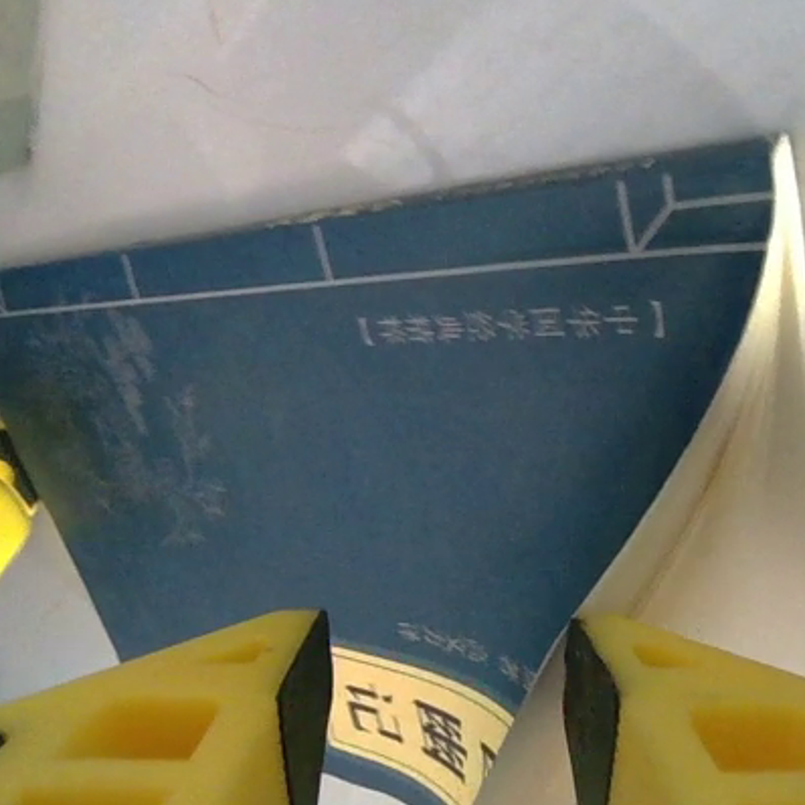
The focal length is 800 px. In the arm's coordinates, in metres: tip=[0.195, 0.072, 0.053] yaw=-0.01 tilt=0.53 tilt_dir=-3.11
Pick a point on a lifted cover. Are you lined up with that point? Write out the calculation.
Lifted cover: at (403, 405)
Spot straight below the gripper: (564, 494)
Offset right in the image ~ -0.029 m
Offset up in the image ~ 0.007 m
Image right, in the arm's axes = (cos(yaw), sin(yaw)) = (cos(-0.01), sin(-0.01)) = (1.000, -0.010)
Image up, in the arm's axes = (-sin(yaw), cos(yaw)) = (0.010, 1.000)
Move = offset right * image right + offset up * image up = -0.029 * (1.000, -0.010) + 0.007 * (0.010, 1.000) = (-0.029, 0.007) m
Goal = tip + move = (0.195, 0.072) + (-0.029, 0.007) = (0.166, 0.079) m
Distance to move = sqrt((-0.029)**2 + 0.007**2) = 0.030 m
Lined up (within 0.02 m)? 0.030 >= 0.02, so no
